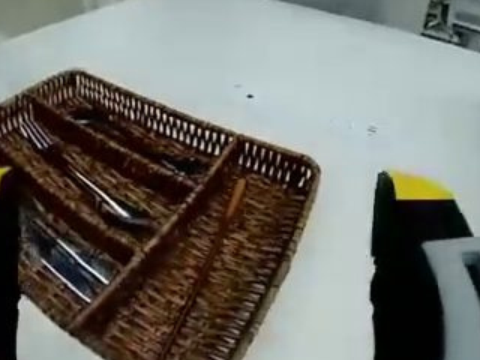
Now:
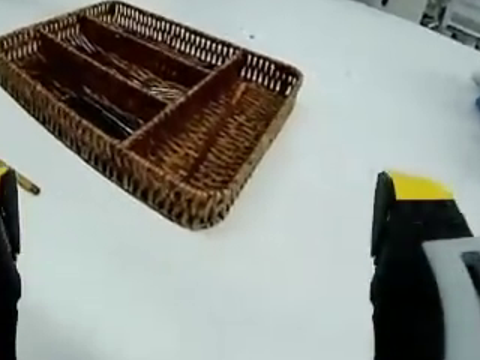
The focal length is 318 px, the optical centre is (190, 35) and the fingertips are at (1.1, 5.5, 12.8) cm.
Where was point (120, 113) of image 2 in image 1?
[81, 243]
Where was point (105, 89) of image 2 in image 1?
[60, 212]
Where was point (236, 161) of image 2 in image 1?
[233, 305]
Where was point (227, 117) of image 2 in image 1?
[221, 238]
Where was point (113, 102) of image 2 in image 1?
[71, 227]
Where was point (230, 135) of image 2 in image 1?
[226, 266]
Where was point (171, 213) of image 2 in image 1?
out of view
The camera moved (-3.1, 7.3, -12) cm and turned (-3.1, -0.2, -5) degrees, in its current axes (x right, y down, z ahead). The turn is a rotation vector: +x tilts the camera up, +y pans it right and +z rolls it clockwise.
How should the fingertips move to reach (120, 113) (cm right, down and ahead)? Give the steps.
Same point in image 1: (81, 243)
Lens distortion: too large to triangulate
Depth ≈ 35.2 cm
Right of the camera ≈ -8.1 cm
Down from the camera ≈ 8.9 cm
From the fingertips = (right, down, depth) - fingertips = (-8.1, 8.9, 35.2) - (1.1, 5.5, 12.8) = (-9.2, 3.4, 22.4) cm
Would the fingertips close on that exact spot? no
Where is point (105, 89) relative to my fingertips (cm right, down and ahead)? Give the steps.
Same point in image 1: (60, 212)
Lens distortion: too large to triangulate
Depth ≈ 36.7 cm
Right of the camera ≈ -10.2 cm
Down from the camera ≈ 6.4 cm
From the fingertips = (right, down, depth) - fingertips = (-10.2, 6.4, 36.7) - (1.1, 5.5, 12.8) = (-11.3, 0.9, 23.9) cm
Would the fingertips close on that exact spot? no
